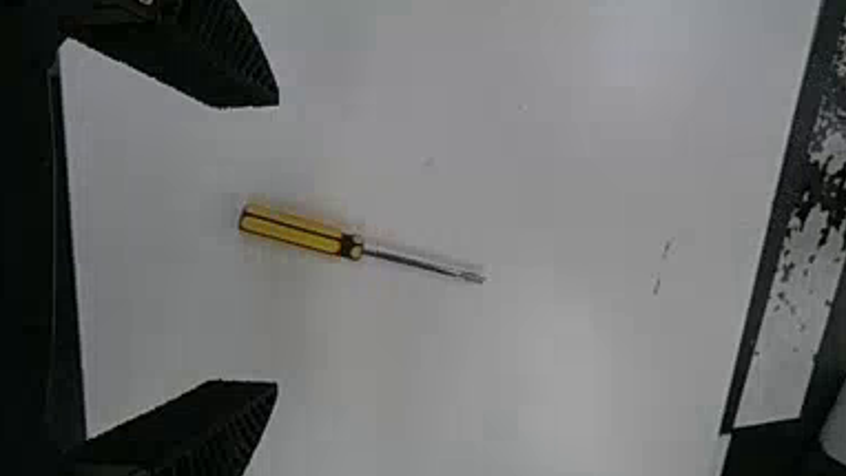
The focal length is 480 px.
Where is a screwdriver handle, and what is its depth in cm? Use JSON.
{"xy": [264, 222], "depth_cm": 29.4}
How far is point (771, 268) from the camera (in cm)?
170.7
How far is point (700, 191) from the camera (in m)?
0.46
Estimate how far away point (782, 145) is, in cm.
48.3
